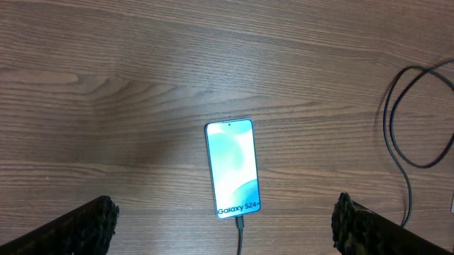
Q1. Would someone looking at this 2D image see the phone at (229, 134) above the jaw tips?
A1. Yes.

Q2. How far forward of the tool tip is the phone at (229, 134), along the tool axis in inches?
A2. 9.8 inches.

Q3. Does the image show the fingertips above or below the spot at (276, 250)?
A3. Above.

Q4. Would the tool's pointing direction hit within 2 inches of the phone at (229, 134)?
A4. No.

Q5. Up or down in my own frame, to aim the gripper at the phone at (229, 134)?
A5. Down.

